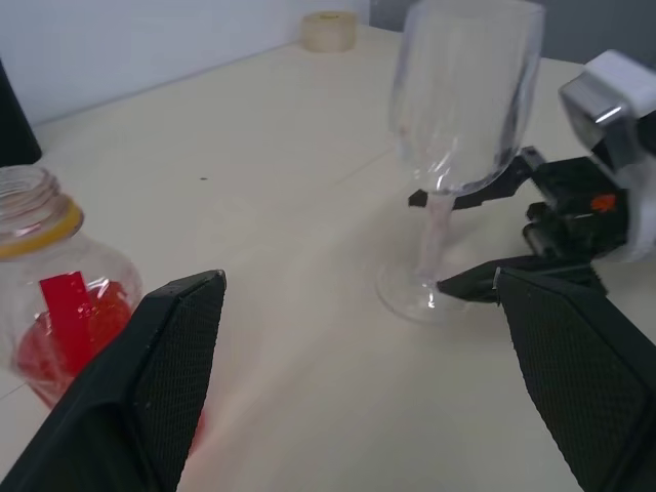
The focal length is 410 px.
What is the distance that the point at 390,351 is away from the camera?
0.247 metres

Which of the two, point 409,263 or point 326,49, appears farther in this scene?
point 326,49

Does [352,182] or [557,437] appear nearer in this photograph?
[557,437]

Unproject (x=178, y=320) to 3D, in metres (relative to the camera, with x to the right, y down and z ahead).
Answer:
(-0.027, 0.013, 0.073)

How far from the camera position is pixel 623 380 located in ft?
0.199

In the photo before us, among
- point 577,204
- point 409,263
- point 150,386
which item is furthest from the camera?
point 409,263

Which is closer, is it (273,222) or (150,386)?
(150,386)

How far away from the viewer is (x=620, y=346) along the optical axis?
0.209 ft

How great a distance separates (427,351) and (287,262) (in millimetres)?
121

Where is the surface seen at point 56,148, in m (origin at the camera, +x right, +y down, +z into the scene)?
(-0.307, -0.116, 0.454)

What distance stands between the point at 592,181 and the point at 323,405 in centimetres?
18.4

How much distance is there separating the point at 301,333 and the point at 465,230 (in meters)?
0.160

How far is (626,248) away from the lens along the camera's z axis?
0.208 m

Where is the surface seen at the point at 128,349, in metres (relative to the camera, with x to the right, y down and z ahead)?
(-0.032, 0.016, 0.064)

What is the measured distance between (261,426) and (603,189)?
0.214 m

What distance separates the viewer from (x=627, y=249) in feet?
0.681

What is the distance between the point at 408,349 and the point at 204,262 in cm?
16.3

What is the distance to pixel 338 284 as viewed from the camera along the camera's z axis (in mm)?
288

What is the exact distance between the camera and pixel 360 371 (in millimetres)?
237

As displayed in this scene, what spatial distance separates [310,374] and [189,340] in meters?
0.170

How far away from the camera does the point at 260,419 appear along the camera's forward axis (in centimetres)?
21.8

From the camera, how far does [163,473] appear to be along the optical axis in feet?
0.217

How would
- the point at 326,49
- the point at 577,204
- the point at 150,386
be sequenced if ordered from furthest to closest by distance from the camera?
the point at 326,49
the point at 577,204
the point at 150,386
